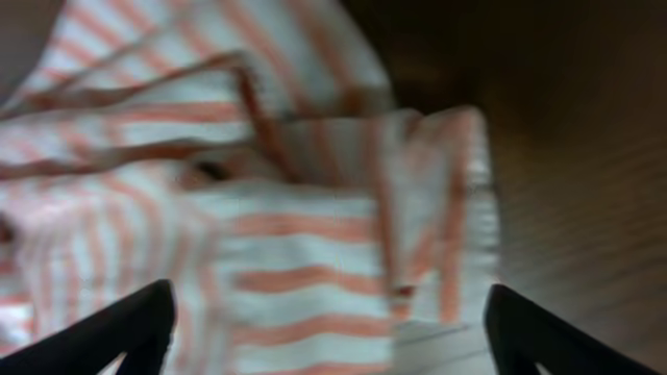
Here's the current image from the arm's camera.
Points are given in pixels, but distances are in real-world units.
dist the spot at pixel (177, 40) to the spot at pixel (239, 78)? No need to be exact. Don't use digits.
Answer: Three centimetres.
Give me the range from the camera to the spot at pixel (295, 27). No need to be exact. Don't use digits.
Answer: Thirteen centimetres.
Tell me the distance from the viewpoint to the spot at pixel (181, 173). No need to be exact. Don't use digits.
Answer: Fifteen centimetres.
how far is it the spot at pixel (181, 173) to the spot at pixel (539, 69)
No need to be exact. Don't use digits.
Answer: Fifteen centimetres.
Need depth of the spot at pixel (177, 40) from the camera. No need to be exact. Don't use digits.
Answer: Fourteen centimetres.
